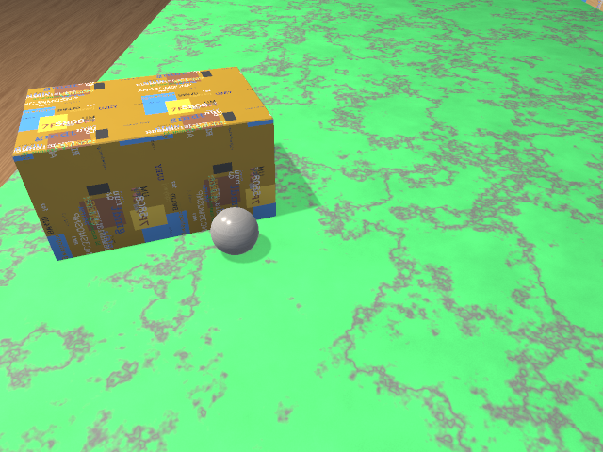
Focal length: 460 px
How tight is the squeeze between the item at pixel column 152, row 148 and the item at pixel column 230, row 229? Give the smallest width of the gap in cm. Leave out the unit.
1.3

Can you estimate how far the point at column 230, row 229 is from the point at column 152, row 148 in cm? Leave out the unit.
8.5

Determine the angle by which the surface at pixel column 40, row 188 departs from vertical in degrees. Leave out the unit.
0

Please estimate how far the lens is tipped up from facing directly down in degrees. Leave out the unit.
51

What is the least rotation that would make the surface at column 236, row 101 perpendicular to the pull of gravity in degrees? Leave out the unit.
0

